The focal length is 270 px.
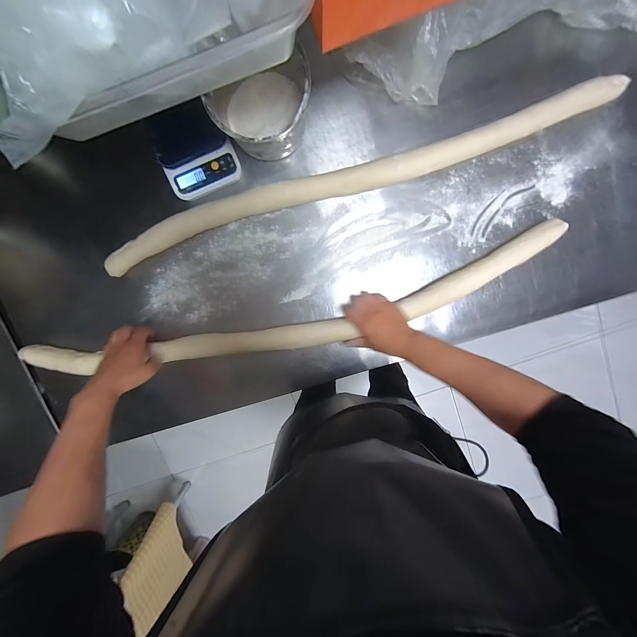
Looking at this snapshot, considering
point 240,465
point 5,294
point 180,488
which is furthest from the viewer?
point 240,465

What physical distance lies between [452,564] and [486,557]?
2.3 cm

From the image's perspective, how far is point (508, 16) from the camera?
411 millimetres

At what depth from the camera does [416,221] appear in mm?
526

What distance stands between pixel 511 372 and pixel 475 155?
15.28 inches

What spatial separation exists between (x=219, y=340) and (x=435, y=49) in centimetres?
60.2

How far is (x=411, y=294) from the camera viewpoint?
53.6cm

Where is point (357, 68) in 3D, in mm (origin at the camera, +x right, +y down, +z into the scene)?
(68, -439, 472)

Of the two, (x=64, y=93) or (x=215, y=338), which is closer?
(x=64, y=93)

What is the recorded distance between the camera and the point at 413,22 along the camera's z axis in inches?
15.09

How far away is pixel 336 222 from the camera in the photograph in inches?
20.93

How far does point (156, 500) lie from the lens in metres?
1.579

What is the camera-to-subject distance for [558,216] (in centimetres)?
51.3

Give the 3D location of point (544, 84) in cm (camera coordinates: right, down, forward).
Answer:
(40.8, -42.2, 48.4)

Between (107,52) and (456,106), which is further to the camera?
(456,106)

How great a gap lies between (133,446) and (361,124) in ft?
6.370

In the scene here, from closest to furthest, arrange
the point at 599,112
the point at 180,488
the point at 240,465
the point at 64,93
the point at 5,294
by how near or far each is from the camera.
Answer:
1. the point at 64,93
2. the point at 599,112
3. the point at 5,294
4. the point at 180,488
5. the point at 240,465

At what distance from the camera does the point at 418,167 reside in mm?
475

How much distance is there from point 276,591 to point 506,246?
0.598 meters

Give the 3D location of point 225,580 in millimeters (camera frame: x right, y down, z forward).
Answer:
(-72, 204, 208)

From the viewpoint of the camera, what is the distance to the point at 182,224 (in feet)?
1.616

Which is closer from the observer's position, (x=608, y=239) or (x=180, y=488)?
(x=608, y=239)

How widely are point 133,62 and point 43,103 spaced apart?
8.0cm
